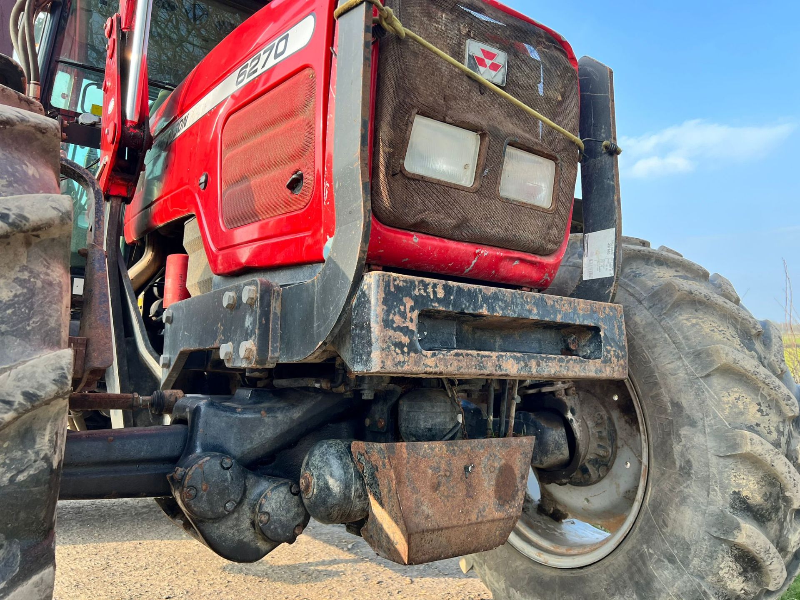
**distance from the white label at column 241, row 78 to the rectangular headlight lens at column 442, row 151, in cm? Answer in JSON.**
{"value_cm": 64.9}

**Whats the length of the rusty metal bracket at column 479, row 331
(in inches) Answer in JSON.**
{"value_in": 25.2}

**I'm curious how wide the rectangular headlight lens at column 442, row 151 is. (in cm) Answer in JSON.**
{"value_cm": 17.2}

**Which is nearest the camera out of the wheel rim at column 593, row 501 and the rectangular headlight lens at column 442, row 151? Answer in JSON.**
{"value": "rectangular headlight lens"}

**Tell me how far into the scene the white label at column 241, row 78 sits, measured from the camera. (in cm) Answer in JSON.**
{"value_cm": 242.2}

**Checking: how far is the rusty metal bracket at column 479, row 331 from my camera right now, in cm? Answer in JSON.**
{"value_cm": 209.2}

